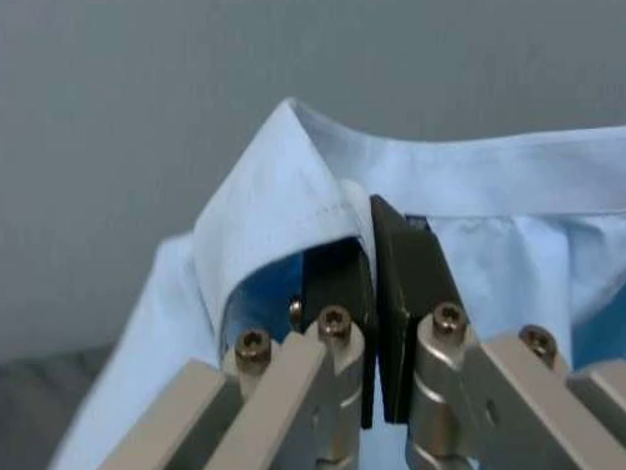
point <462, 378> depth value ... 9 centimetres
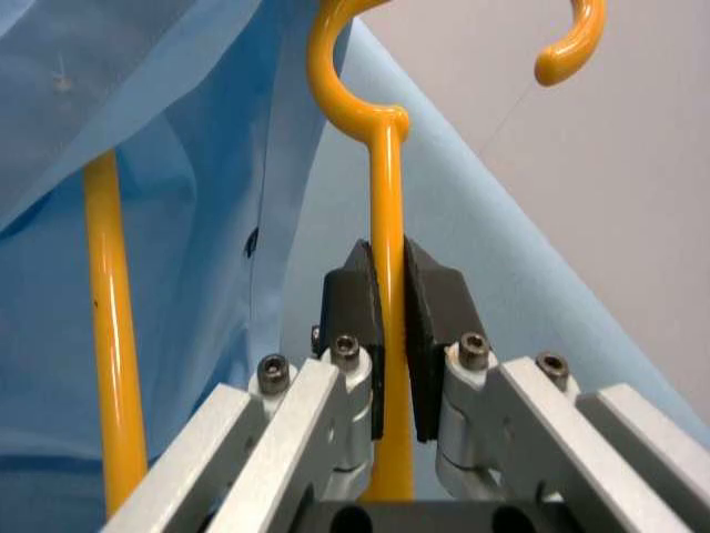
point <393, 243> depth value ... 12 centimetres
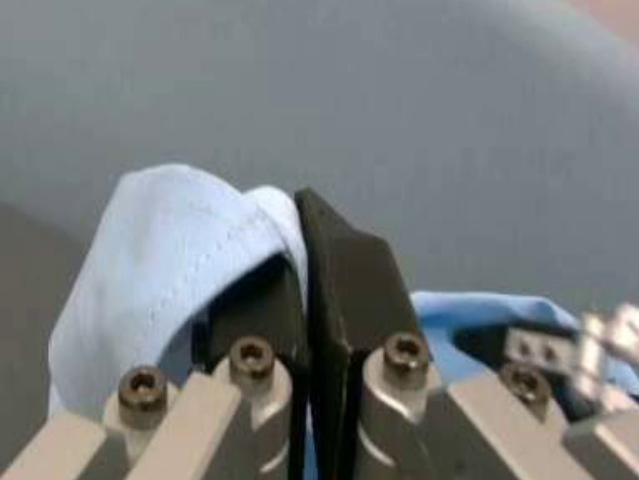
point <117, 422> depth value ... 8 centimetres
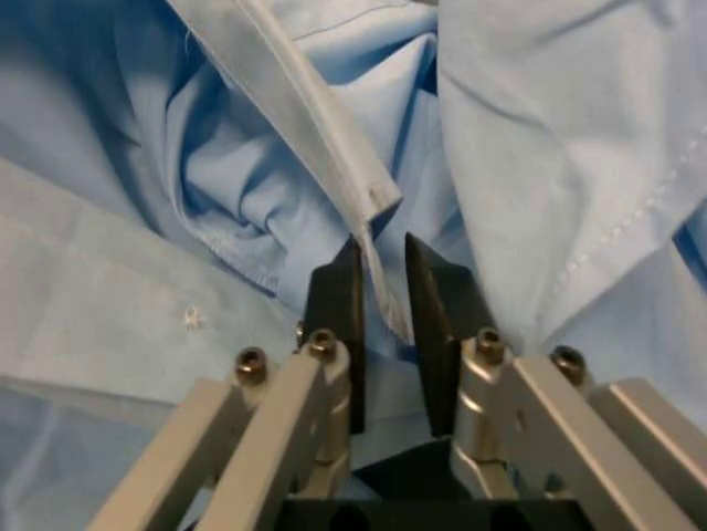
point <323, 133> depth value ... 12 centimetres
